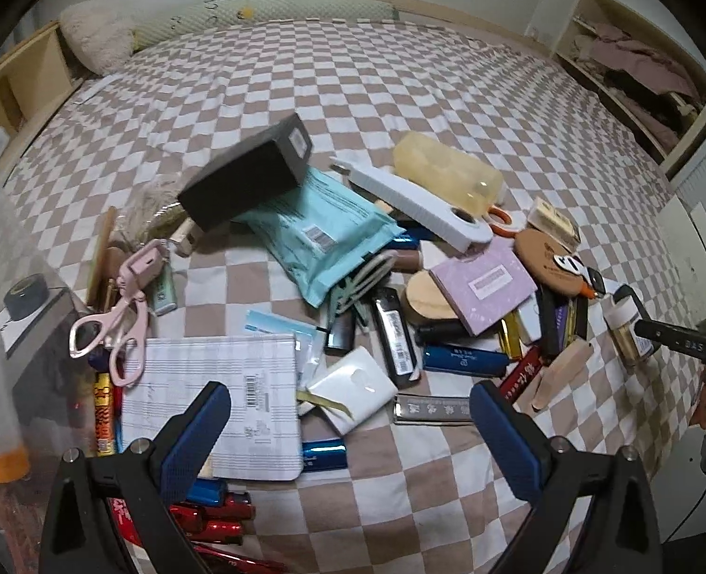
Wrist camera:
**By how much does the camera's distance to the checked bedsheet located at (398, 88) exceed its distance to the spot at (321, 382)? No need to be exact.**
around 0.23m

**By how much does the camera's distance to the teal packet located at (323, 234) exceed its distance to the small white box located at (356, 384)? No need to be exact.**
around 0.03m

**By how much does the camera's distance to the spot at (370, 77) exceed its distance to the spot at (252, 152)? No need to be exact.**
around 0.25m

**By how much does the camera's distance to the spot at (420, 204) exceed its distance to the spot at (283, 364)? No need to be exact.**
around 0.06m

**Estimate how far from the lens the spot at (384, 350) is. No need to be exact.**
around 0.22m

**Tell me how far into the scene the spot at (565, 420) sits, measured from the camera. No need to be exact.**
around 0.20m

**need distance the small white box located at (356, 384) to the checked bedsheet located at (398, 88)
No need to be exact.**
around 0.47m

